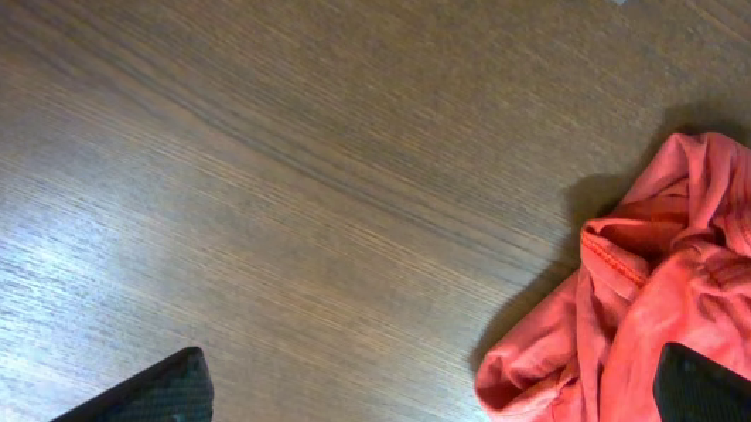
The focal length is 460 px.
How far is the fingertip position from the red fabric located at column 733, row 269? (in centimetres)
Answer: approx. 19.6 centimetres
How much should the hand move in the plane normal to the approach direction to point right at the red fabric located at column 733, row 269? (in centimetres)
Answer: right: 14.7 centimetres, down: 5.4 centimetres
